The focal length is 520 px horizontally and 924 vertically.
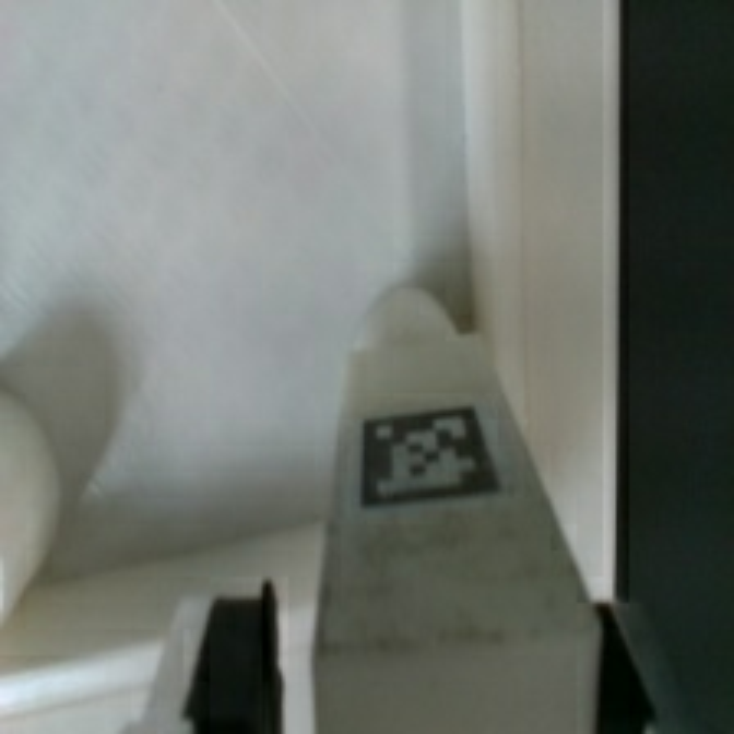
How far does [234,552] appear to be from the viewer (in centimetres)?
14.4

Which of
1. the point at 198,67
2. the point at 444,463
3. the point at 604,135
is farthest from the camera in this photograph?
the point at 198,67

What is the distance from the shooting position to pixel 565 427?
0.116m

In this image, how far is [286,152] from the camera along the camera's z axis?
5.15 inches

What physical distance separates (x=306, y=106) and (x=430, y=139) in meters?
0.032

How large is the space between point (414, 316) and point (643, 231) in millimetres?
63

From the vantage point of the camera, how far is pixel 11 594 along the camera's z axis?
0.418 ft

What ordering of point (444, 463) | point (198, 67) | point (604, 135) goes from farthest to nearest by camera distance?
point (198, 67)
point (604, 135)
point (444, 463)

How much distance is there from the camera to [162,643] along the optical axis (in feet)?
0.410

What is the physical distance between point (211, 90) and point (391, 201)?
0.047 m

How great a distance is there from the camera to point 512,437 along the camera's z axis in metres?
0.080

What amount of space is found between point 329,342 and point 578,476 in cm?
6.5

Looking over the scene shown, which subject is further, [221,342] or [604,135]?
[221,342]

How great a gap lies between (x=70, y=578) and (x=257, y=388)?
6.3cm

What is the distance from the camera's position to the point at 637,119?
0.437 ft

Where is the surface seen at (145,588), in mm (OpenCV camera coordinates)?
(-61, 34, 140)

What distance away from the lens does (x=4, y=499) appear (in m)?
0.122

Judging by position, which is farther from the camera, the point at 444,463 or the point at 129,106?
the point at 129,106

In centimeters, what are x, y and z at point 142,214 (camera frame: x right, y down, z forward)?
(-5.9, -2.1, 13.3)

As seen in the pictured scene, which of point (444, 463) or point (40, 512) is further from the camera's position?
point (40, 512)

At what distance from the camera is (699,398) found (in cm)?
14.6

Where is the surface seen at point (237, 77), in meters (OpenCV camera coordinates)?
(-0.033, -0.039, 0.128)

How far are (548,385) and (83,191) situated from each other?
117 millimetres
